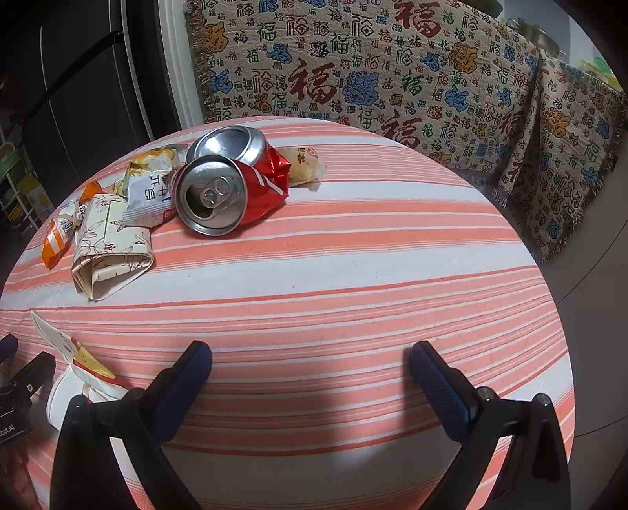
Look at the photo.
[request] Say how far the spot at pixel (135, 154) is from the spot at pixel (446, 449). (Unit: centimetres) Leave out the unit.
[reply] 48.1
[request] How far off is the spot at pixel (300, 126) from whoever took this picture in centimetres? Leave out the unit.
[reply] 28.4
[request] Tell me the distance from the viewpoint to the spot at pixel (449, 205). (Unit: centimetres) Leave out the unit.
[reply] 18.5
